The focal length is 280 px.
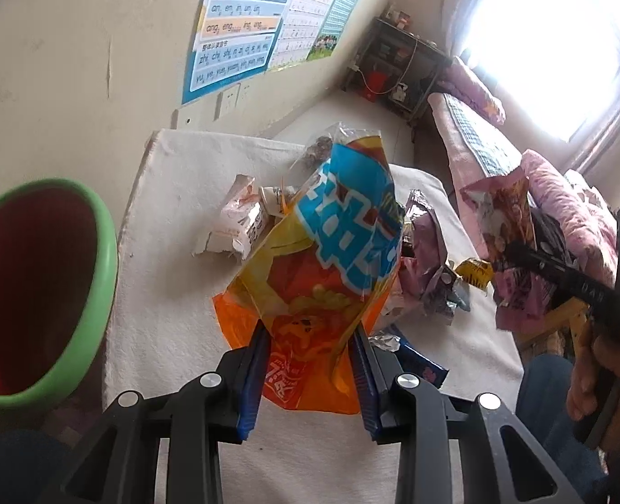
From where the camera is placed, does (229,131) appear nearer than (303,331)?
No

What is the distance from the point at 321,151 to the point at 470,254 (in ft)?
1.030

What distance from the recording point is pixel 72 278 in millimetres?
255

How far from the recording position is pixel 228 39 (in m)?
0.482

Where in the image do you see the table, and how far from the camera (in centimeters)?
(165, 300), 21.7 centimeters

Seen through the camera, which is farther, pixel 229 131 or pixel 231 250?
pixel 229 131

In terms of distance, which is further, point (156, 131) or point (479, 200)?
point (156, 131)

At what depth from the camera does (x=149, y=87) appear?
373 millimetres

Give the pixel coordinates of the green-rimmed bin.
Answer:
(29,291)

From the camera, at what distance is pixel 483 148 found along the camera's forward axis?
870mm

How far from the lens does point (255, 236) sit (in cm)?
26.8

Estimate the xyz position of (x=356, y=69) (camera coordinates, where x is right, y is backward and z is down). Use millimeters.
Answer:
(372, -1884, -1485)

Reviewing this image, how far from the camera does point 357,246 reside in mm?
86

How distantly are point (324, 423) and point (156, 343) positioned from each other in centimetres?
15.6

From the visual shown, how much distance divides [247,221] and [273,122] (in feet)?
3.428

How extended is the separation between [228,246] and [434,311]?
23.9 centimetres

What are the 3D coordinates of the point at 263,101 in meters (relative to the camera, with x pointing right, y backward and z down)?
(-0.170, -0.902, -0.551)

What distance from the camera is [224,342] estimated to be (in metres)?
0.219

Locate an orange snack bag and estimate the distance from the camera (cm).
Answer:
[319,273], 9.2 cm

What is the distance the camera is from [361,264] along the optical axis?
0.088 meters
